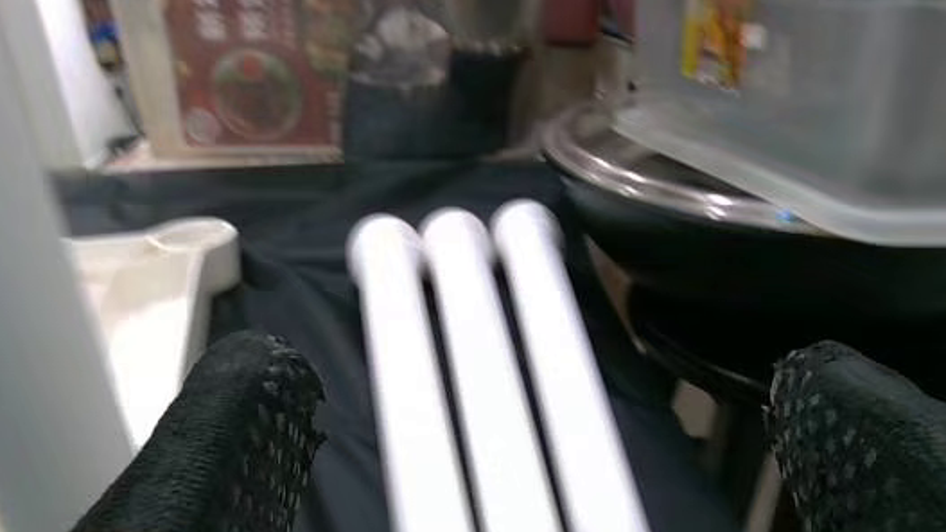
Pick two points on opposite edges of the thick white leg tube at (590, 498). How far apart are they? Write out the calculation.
True size ≈ 3.2 cm
Edges: (564, 506), (634, 485)
Apparent size = √((634 − 564)² + (506 − 485)²) = 73 px
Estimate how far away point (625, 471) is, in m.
0.316
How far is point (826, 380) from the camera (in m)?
0.088
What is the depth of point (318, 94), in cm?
70.3
